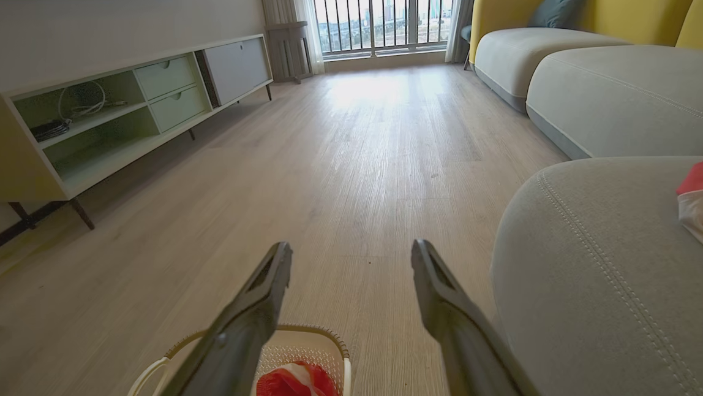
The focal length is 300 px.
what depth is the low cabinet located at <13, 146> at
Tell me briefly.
93 cm from the camera.

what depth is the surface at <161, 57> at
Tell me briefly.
143 cm from the camera.

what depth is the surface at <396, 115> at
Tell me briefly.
193 cm from the camera.

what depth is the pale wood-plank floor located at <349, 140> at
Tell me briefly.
165 cm from the camera.

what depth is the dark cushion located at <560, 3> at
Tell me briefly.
197 cm from the camera.

